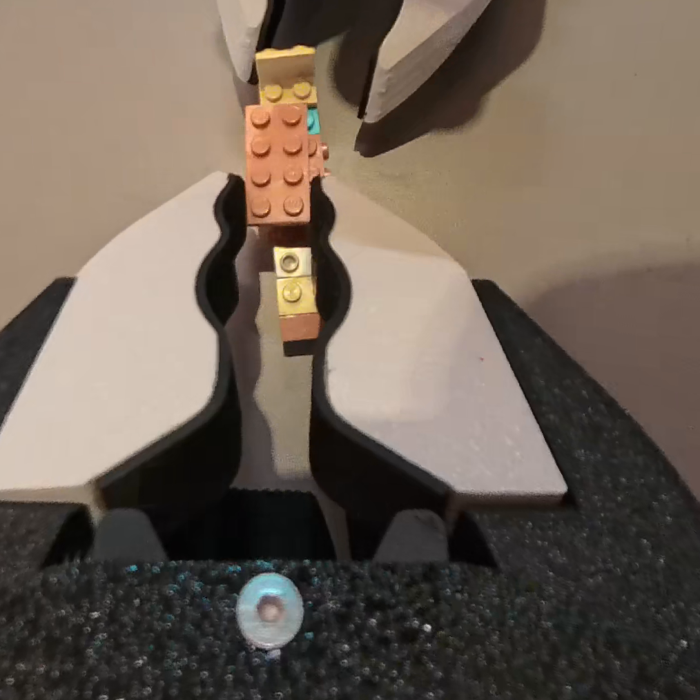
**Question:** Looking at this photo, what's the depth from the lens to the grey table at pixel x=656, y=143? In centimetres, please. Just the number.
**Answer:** 17.1

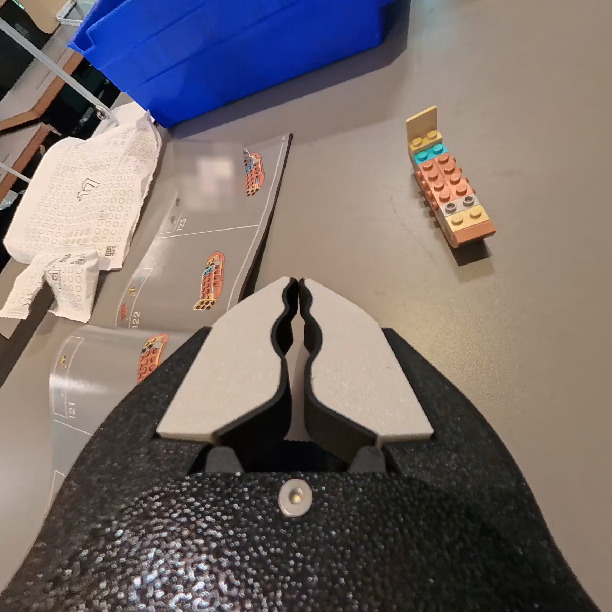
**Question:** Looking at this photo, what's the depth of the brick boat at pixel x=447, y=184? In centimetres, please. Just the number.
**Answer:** 14.7

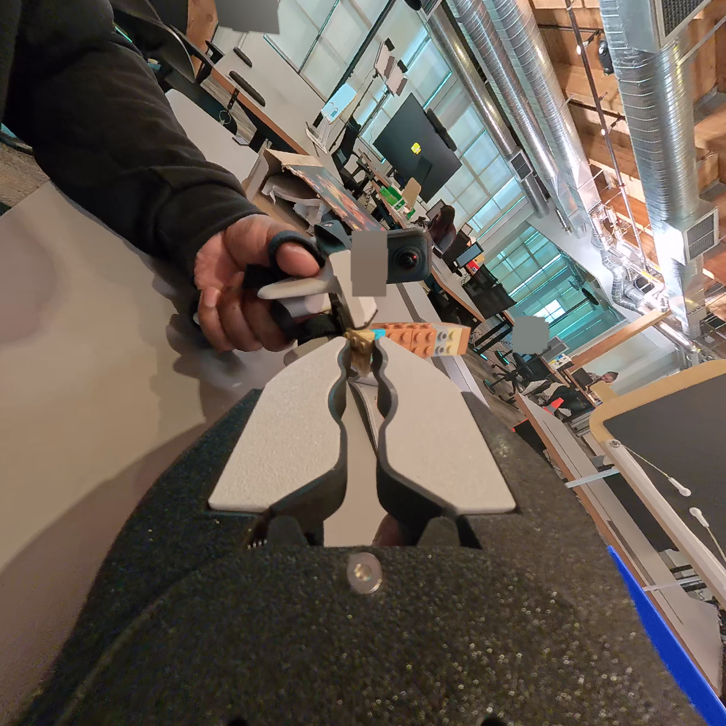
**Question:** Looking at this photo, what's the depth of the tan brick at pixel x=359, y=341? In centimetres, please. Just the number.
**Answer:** 13.9

